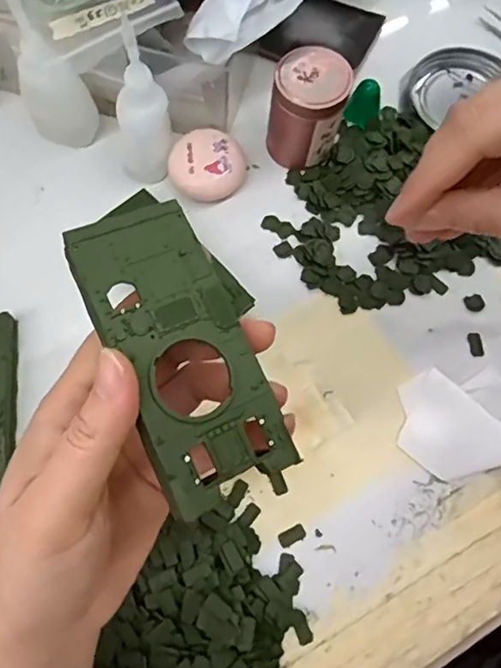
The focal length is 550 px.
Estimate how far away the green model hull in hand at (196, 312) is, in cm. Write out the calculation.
Edge pixels: (149, 193), (276, 492)
True size ≈ 11.2 cm
Size in pixels = √((276 − 149)² + (492 − 193)²) = 325 px
Depth = focal length × true size / size in pixels = 550 × 11.2 / 325 = 19.0 cm
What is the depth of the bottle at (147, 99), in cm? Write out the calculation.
Edge pixels: (126, 15), (144, 183)
True size ≈ 9.8 cm
Size in pixels = √((144 − 126)² + (183 − 15)²) = 169 px
Depth = focal length × true size / size in pixels = 550 × 9.8 / 169 = 31.9 cm
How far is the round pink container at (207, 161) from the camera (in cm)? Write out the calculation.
Edge pixels: (167, 165), (246, 165)
True size ≈ 5.1 cm
Size in pixels = 246 − 167 = 79 px
Depth = focal length × true size / size in pixels = 550 × 5.1 / 79 = 35.5 cm
